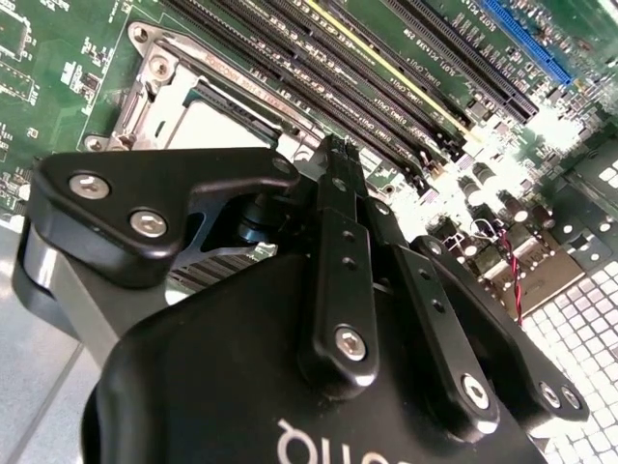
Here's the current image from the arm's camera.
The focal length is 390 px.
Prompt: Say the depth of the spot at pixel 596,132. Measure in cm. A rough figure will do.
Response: It's about 17 cm away.

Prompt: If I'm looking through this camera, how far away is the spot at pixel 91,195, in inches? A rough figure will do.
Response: Its depth is about 3 in.

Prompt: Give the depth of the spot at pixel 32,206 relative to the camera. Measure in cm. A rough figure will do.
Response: Depth: 7 cm.

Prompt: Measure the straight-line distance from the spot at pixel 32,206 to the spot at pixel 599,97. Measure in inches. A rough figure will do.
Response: roughly 8 in

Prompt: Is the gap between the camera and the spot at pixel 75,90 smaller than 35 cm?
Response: Yes.

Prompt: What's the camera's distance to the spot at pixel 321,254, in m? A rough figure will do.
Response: 0.09 m, roughly.

